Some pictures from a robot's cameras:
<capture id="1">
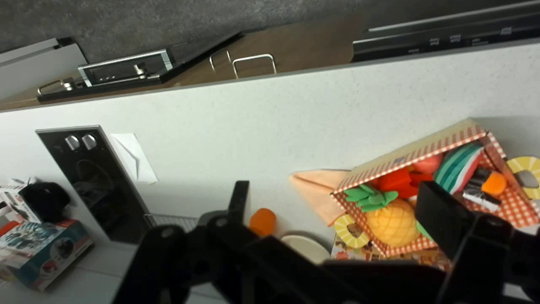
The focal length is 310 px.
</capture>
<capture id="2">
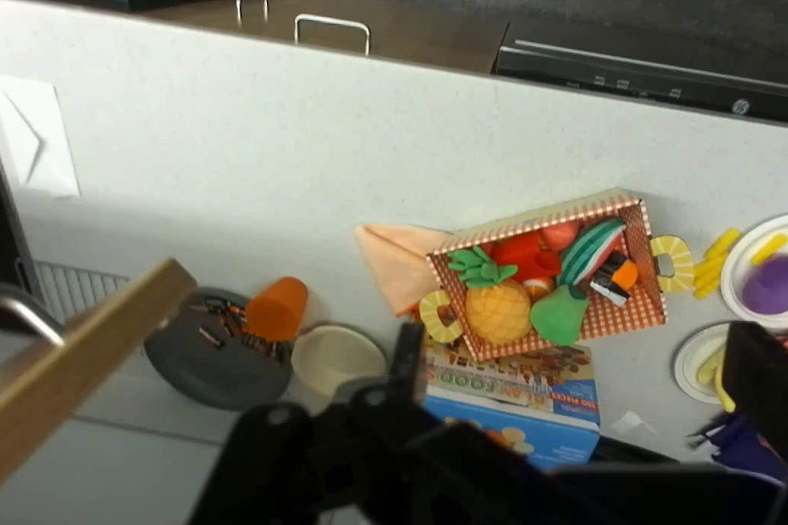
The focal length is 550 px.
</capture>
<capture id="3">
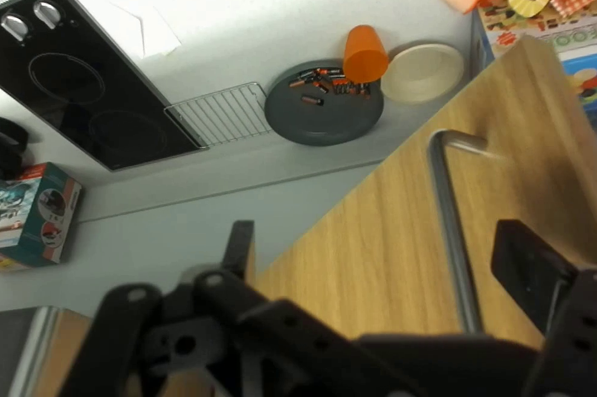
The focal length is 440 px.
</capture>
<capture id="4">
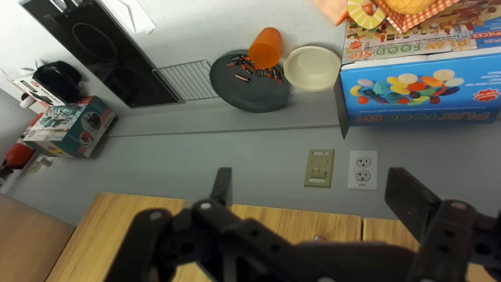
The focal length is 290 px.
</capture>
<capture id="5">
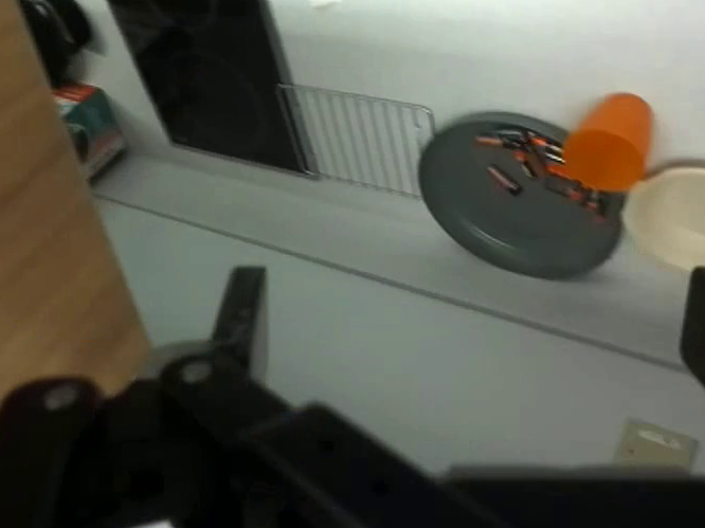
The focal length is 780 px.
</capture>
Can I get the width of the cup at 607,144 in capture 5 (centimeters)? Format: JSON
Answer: {"result_cm": 7.1}
